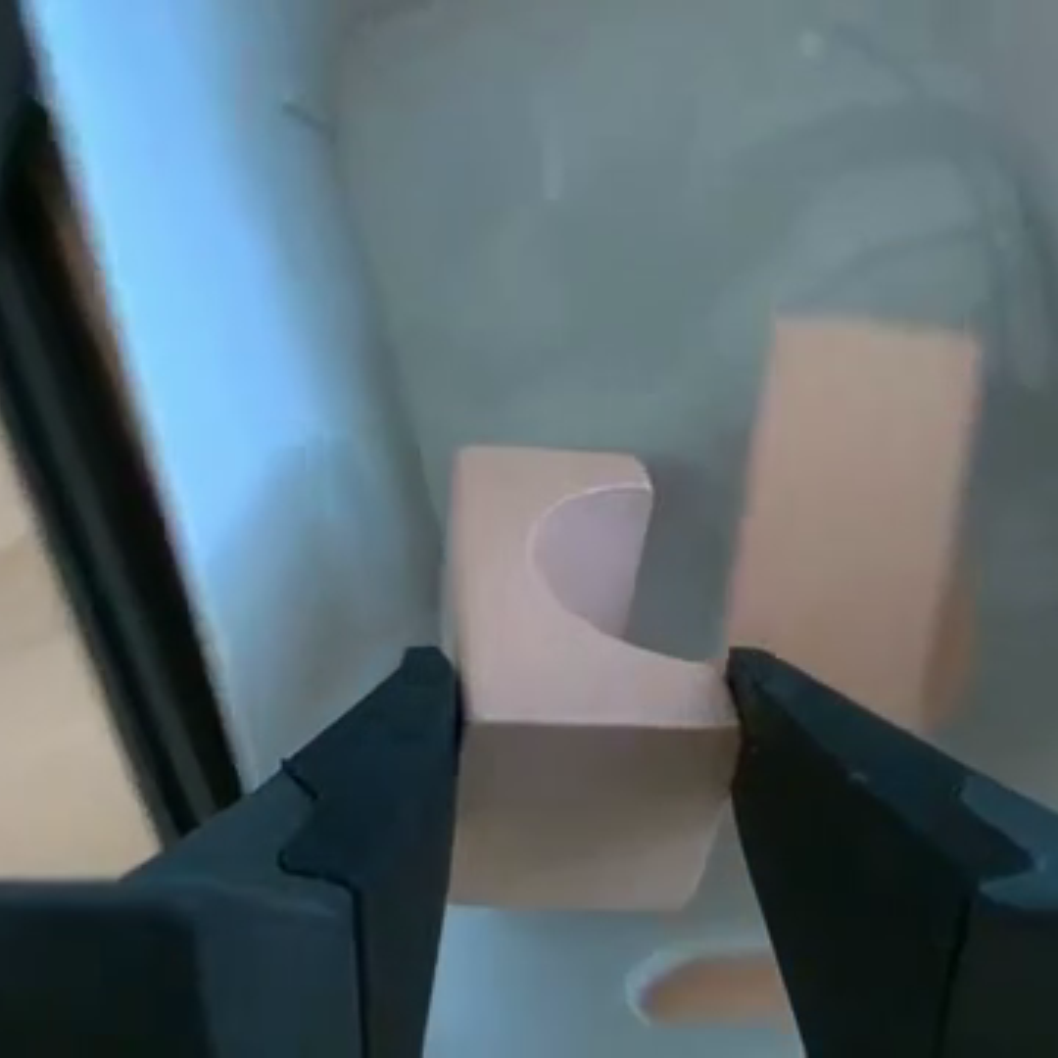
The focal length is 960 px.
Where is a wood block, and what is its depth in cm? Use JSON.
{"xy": [601, 721], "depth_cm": 10.2}
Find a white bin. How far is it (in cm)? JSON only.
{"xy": [471, 210], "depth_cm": 19.9}
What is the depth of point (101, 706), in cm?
21.4
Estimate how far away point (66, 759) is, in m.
0.237
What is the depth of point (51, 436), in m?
0.215
